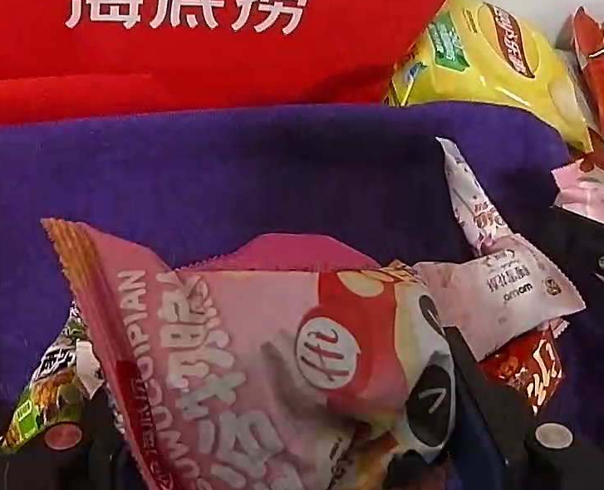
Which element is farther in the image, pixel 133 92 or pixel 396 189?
pixel 396 189

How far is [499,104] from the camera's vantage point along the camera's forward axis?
287mm

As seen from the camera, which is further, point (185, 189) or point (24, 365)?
point (185, 189)

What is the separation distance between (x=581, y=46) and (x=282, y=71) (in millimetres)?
341

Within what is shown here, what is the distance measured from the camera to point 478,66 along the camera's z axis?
0.29 meters

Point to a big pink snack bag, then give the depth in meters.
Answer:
[233, 378], 0.074 meters

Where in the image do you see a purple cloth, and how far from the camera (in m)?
(150, 178), 0.217 m

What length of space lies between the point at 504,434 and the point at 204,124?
0.596 feet

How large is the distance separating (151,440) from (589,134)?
16.89 inches

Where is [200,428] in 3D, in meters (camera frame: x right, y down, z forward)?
(-0.015, 0.027, 0.071)

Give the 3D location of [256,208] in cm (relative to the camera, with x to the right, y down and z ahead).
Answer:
(-2.1, -1.7, 23.6)

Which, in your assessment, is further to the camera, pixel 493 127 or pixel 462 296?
pixel 493 127

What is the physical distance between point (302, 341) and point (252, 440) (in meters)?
0.02

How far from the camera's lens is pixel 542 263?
226mm

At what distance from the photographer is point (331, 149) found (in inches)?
9.77

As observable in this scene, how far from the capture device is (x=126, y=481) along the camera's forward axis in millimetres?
76

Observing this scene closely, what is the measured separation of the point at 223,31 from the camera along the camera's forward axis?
7.53 inches

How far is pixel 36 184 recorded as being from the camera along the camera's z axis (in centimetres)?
19.3

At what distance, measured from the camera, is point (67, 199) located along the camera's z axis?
7.91 inches
